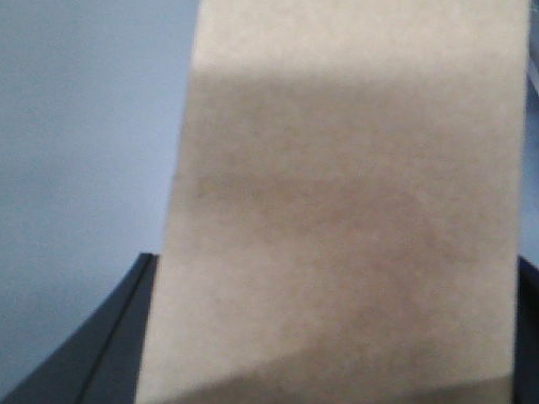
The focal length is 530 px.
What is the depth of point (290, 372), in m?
0.080
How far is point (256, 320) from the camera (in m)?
0.081
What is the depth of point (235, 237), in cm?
8.4
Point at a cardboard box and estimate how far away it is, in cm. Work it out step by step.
Location: (350, 172)
Endpoints: (179, 152), (518, 168)
Size in pixels = sqrt((518 - 179)^2 + (168 - 152)^2) = 339 px
Actual size ≈ 5.5 cm
Depth = focal length * actual size / size in pixels = 530 * 5.5 / 339 = 8.6 cm
